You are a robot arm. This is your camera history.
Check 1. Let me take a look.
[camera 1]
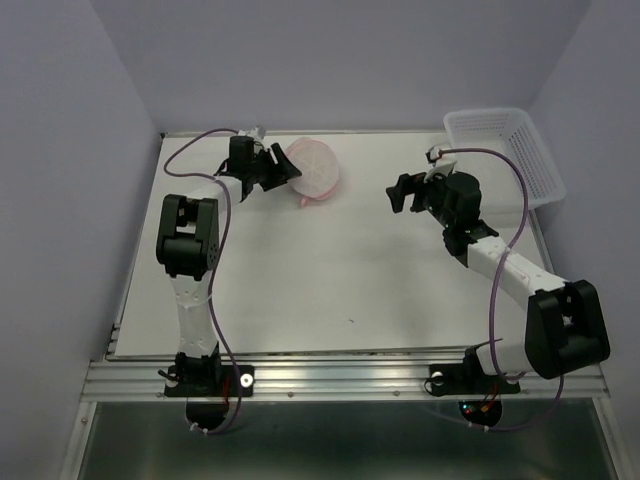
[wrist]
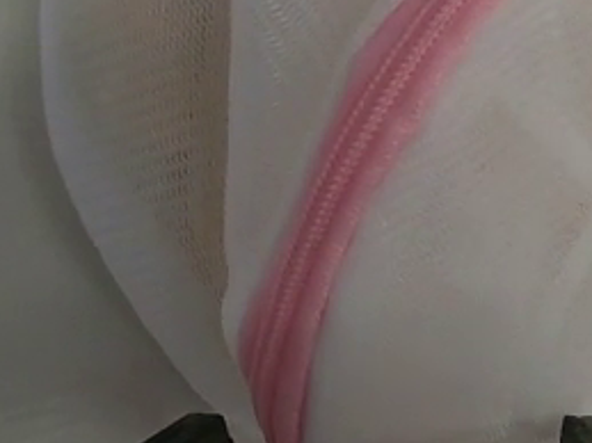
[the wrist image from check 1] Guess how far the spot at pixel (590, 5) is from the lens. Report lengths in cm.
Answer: 11.7
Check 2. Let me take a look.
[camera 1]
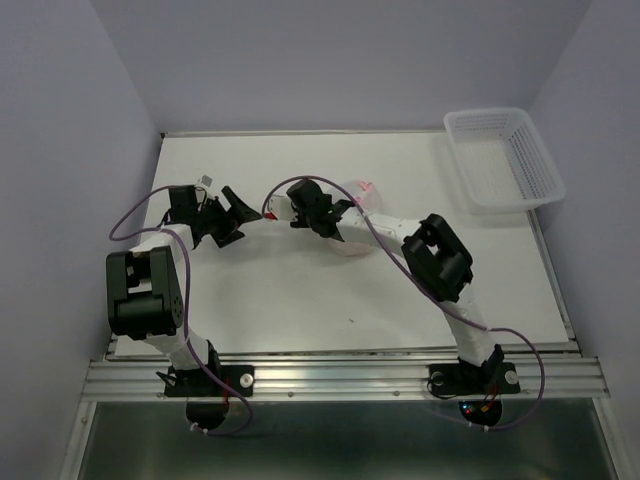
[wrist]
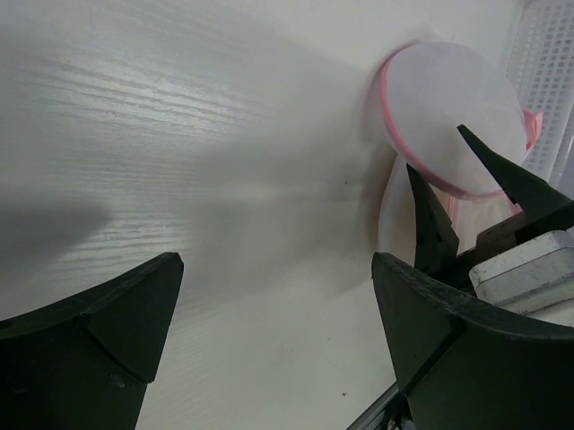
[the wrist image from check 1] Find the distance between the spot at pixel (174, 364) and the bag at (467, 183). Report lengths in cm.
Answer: 8.3
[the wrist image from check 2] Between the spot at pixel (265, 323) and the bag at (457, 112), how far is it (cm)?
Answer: 22.8
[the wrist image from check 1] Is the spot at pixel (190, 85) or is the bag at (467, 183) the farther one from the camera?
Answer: spot at pixel (190, 85)
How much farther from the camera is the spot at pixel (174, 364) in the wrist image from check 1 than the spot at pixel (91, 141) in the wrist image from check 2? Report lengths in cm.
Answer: 3.5
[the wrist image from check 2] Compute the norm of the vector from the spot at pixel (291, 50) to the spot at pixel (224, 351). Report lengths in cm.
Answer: 20.0
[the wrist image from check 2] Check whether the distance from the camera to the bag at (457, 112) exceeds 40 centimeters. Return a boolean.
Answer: False
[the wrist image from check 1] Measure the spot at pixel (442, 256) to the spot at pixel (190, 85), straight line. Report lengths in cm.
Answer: 4.9
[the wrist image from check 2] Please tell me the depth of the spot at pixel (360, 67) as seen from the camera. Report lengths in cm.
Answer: 26.9
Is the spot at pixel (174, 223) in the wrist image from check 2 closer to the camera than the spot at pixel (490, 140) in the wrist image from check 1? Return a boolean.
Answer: False
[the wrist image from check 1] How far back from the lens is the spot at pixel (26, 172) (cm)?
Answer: 17.9
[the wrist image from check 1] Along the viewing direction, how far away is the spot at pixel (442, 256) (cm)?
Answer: 11.9
